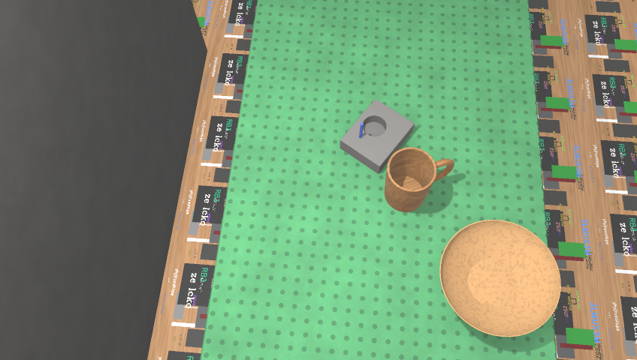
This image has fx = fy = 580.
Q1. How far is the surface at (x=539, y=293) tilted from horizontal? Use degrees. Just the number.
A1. 36

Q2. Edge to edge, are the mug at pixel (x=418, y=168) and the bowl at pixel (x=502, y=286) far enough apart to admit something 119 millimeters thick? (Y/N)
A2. N

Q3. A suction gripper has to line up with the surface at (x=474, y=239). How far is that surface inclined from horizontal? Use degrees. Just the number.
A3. 38

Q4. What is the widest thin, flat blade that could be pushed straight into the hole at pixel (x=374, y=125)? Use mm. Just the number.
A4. 39

